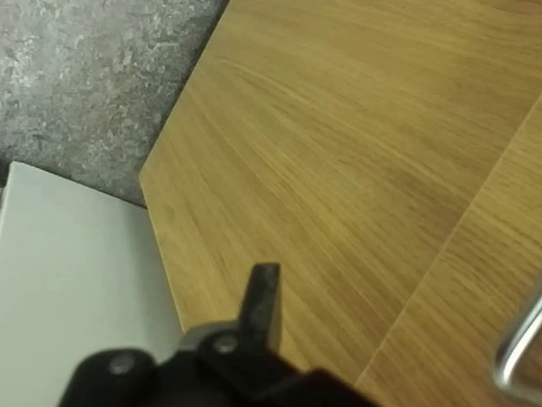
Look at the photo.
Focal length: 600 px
Out of the surface at [13, 134] and the surface at [46, 236], the one further from the camera is the surface at [13, 134].
Looking through the camera, the surface at [389, 315] is about 27.5 centimeters away.
From the lens, the surface at [339, 35] is about 43.3 centimeters away.
The surface at [392, 336] appears at a camera distance of 24.6 centimeters.
